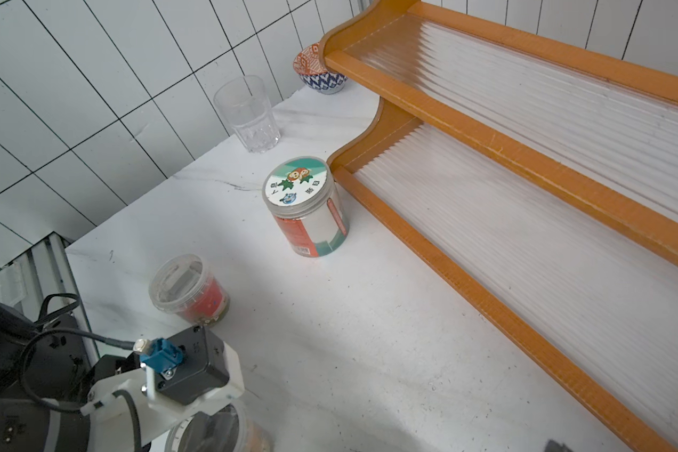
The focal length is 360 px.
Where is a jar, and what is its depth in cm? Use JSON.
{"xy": [298, 190], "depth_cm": 41.0}
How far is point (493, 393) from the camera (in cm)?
32.8
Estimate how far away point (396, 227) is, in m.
0.439
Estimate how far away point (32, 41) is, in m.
0.485
